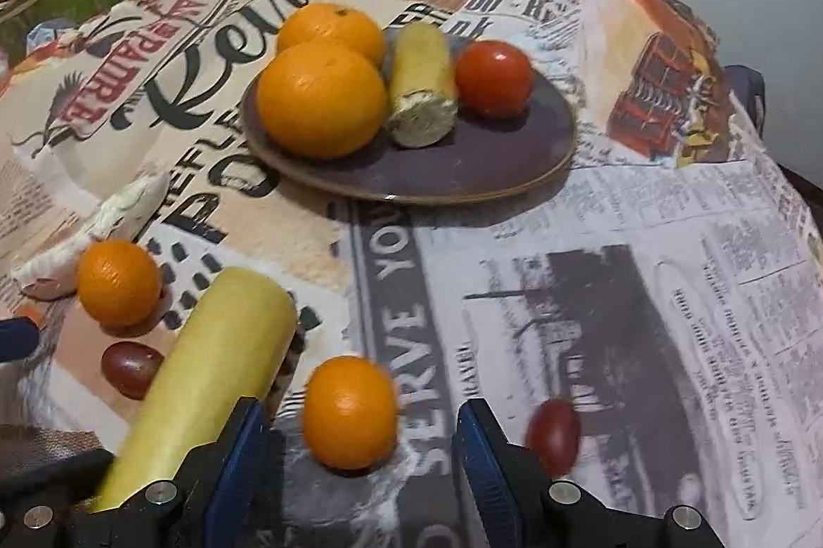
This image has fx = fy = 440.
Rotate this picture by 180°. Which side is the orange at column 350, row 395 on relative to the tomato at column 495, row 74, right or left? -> Right
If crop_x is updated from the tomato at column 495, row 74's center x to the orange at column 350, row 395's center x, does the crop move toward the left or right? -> Left
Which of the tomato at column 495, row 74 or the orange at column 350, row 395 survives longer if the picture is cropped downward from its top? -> The orange
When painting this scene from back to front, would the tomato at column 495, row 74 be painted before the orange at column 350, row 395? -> Yes
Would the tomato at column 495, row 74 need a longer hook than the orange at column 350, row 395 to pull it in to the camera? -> Yes
